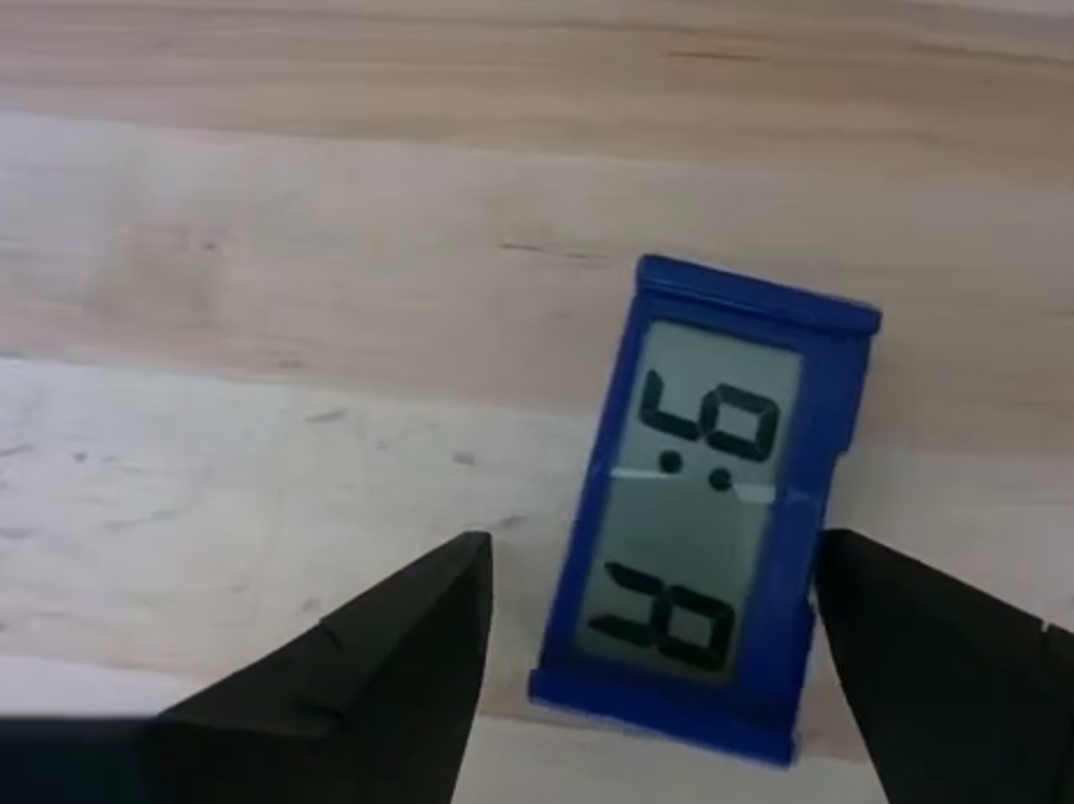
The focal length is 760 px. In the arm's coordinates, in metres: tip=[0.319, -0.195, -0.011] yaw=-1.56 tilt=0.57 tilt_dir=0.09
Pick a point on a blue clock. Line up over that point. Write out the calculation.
Blue clock: pixel (714, 540)
Where the gripper would land: (662, 556)
Offset right in the picture ≈ 0.007 m
Offset up in the picture ≈ 0.001 m
Picture right, in the arm's axes = (cos(yaw), sin(yaw)) = (cos(-1.56), sin(-1.56)) = (0.011, -1.000)
Picture up, in the arm's axes = (-sin(yaw), cos(yaw)) = (1.000, 0.011)
Move = offset right · picture right + offset up · picture up = 0.007 · (0.011, -1.000) + 0.001 · (1.000, 0.011) = (0.001, -0.007) m
New position = tip + move = (0.319, -0.195) + (0.001, -0.007) = (0.320, -0.202) m
Length of the move = √(0.001² + (-0.007)²) = 0.007 m
Lined up already (within 0.02 m)? 0.007 < 0.02, so yes
